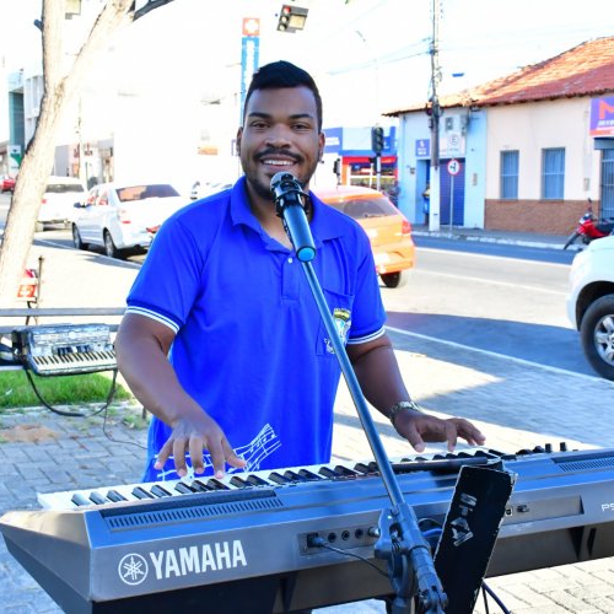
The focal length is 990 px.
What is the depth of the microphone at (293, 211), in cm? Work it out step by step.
Edges: (283, 171), (310, 262)
Actual size across the line of sight ≈ 18.0 cm
Apparent size = sqrt((310 - 283)^2 + (262 - 171)^2) = 95 px
Distance from the camera = focal length * actual size / apparent size = 990 * 18.0 / 95 = 187.6 cm
